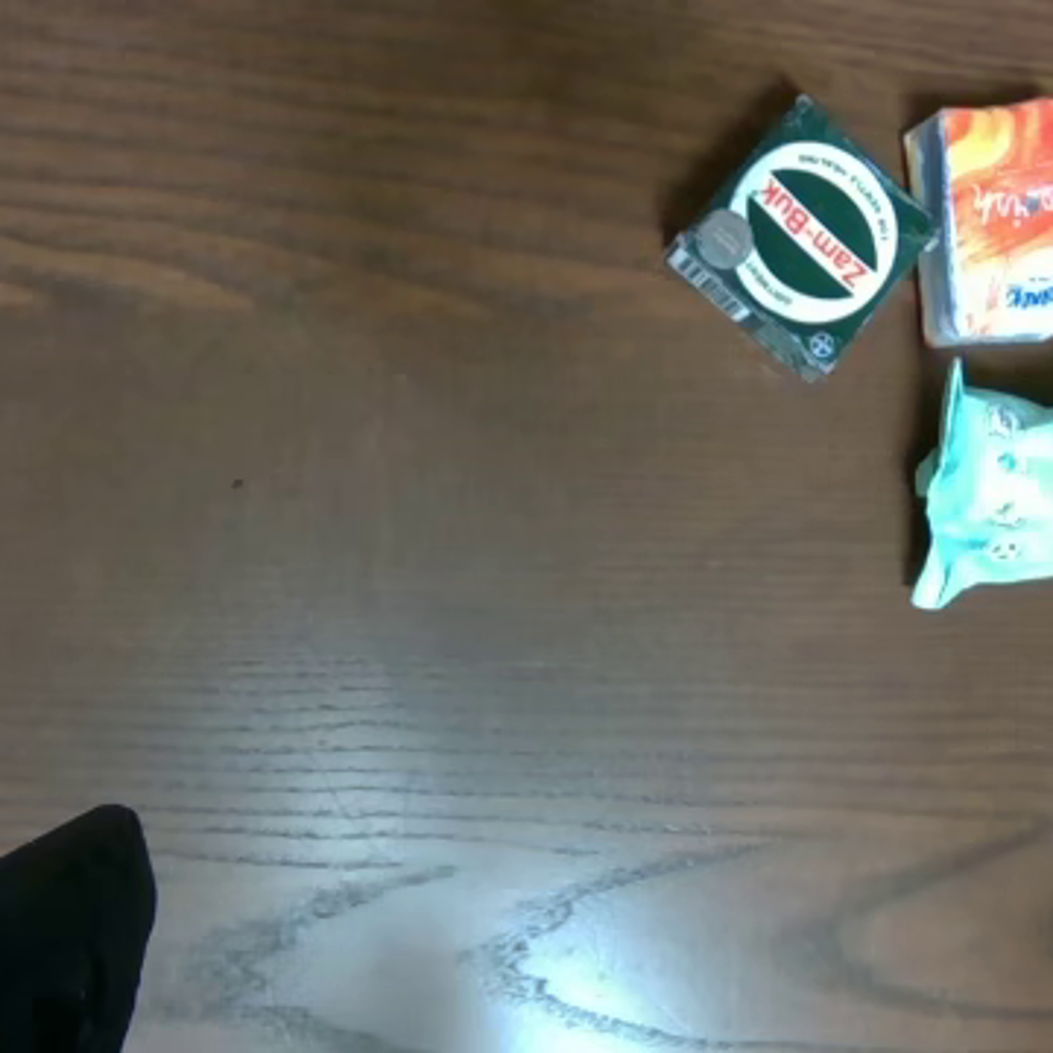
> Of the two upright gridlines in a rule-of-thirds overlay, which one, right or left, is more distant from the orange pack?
left
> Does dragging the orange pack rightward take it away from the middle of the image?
yes
